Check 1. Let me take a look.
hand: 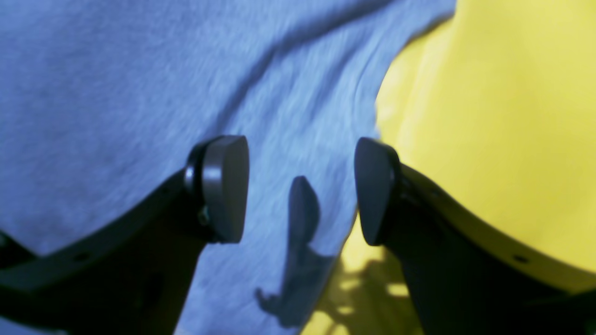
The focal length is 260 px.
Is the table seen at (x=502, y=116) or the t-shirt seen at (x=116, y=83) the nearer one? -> the table
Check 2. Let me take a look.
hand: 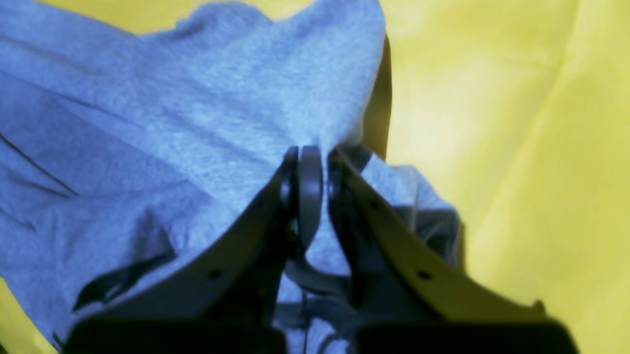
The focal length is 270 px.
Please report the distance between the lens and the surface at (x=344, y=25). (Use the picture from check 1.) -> 8.2 inches
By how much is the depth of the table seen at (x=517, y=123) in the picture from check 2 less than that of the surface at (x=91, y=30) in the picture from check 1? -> 2.7 inches
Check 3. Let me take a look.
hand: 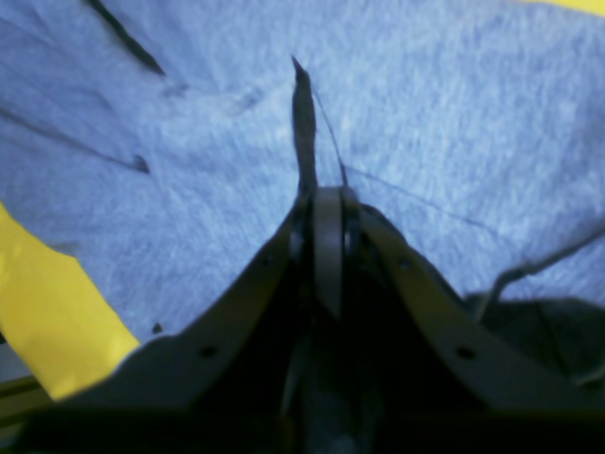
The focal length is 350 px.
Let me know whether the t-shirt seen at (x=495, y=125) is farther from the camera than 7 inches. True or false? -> false
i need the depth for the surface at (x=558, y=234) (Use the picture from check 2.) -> 6.5 inches
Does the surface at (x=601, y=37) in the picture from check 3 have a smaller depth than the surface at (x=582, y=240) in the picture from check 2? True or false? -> true
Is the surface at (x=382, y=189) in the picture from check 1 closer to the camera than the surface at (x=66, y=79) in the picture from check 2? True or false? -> true
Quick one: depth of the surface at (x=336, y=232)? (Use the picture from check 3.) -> 3.7 inches
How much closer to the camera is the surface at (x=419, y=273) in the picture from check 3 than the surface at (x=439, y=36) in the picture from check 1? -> 5.2 inches
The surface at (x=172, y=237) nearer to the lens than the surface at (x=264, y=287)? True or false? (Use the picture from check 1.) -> true
